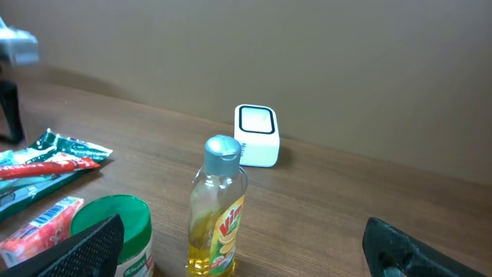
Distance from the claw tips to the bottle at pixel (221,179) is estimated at 116 mm.
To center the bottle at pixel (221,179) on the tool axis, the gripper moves 20 mm to the left and 48 mm down.
